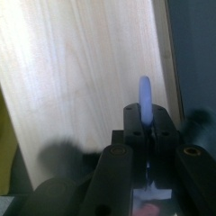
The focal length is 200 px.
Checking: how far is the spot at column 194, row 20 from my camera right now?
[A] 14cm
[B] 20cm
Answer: A
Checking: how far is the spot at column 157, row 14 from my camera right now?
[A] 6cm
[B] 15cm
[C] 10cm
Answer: B
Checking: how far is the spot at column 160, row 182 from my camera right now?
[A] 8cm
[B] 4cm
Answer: A
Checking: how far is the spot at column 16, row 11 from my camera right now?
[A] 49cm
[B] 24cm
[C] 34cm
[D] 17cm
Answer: D
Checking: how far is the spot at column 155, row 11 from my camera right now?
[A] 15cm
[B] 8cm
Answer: A
